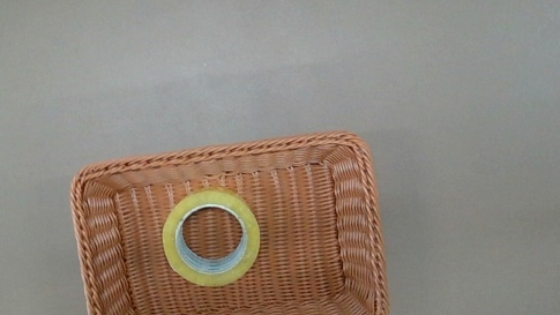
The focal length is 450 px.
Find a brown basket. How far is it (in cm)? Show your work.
Position in the image: (316, 282)
Edge pixels: (82, 268), (380, 232)
Size in the image = √((380 − 82)² + (268 − 232)²) = 300 px
Real size ≈ 34.6 cm
Depth = focal length × real size ÷ size in the image = 450 × 34.6 ÷ 300 = 51.9 cm
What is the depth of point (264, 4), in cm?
55.3
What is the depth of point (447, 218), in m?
0.568
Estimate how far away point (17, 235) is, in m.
0.575
